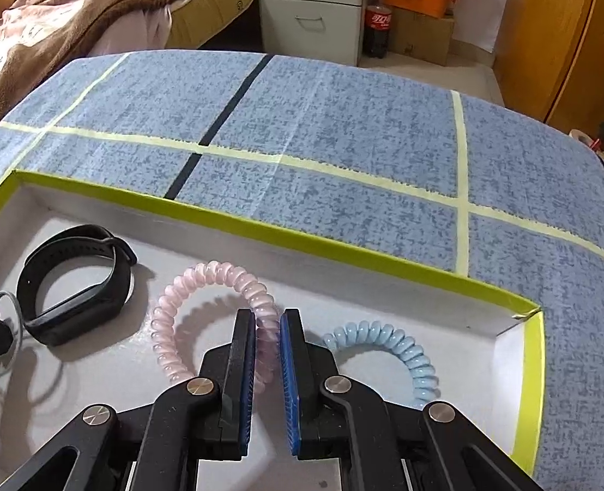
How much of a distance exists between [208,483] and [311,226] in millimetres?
121

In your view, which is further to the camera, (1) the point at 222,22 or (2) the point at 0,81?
(1) the point at 222,22

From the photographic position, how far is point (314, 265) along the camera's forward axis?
12.7cm

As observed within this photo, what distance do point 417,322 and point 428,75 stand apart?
1.361 metres

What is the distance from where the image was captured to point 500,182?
0.179m

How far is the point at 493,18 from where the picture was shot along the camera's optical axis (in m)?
1.099

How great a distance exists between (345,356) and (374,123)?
14.4 cm

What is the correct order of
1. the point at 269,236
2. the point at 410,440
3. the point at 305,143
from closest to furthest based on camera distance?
the point at 410,440, the point at 269,236, the point at 305,143

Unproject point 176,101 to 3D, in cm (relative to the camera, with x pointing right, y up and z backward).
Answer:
(-9.0, 10.6, -21.8)

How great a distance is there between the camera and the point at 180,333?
0.424ft

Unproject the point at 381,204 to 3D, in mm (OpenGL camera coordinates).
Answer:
(41, 21, -169)

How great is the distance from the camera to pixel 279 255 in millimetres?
129

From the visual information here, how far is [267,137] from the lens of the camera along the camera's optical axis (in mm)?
193

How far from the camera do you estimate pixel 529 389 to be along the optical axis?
9.3 cm

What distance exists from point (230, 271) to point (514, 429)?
129 mm

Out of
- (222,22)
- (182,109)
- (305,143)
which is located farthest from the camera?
(222,22)

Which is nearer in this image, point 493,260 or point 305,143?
point 493,260

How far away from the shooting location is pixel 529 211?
16.9 cm

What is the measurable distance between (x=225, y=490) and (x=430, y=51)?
155.3cm

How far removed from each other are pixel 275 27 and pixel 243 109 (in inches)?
45.24

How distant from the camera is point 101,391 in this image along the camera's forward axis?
112 millimetres

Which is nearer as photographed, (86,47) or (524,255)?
(524,255)

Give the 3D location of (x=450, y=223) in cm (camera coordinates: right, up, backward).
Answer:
(7.8, 1.1, -16.4)
